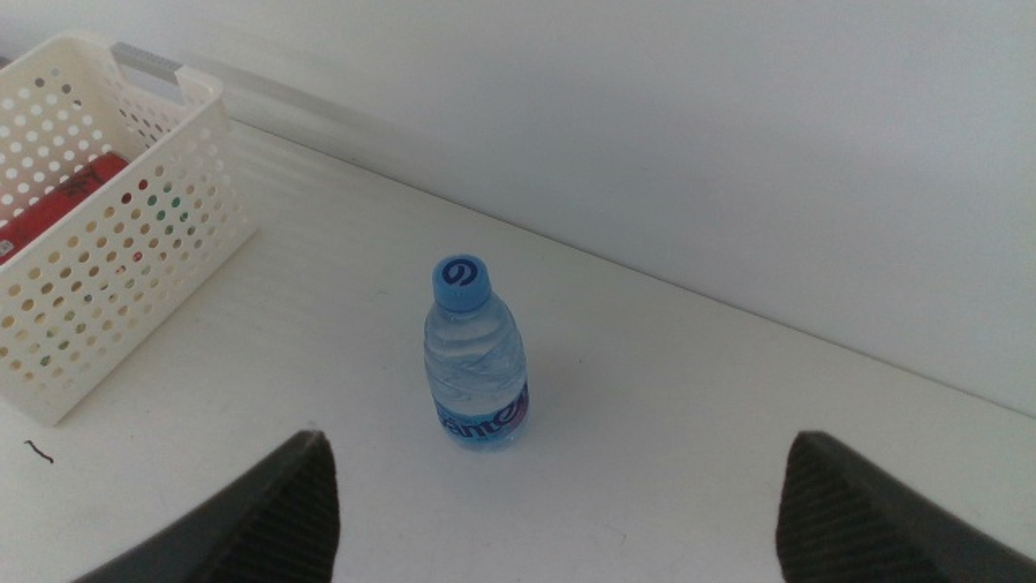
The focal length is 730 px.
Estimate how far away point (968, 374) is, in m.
0.533
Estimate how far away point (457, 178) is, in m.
0.648
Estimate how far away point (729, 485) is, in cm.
49.7
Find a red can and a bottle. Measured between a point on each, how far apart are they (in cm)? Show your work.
Red can: at (106, 161), depth ≈ 66.8 cm
Bottle: at (473, 339), depth ≈ 42.9 cm
Offset across the image ≈ 37.5 cm
Depth offset = 66.8 − 42.9 = 23.9 cm
Total distance = √(offset across the image² + depth offset²) = √(37.5² + 23.9²) = 44.5 cm
